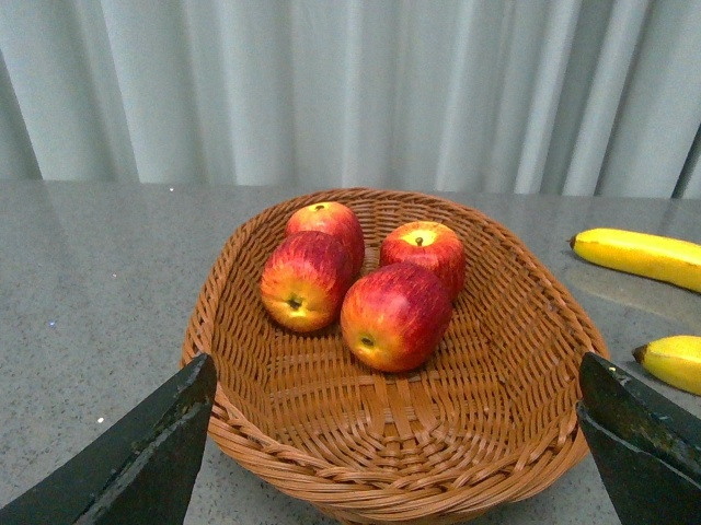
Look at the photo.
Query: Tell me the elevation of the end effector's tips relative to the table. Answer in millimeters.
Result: Approx. 151 millimetres
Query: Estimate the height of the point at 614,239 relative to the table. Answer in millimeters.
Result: Approx. 32 millimetres
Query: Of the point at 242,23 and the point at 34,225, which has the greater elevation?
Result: The point at 242,23
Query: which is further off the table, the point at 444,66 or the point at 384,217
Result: The point at 444,66
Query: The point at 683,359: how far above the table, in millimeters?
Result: Approx. 24 millimetres
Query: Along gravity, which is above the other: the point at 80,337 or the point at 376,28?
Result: The point at 376,28
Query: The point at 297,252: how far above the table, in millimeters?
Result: Approx. 78 millimetres
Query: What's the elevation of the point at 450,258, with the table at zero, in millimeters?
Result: Approx. 67 millimetres
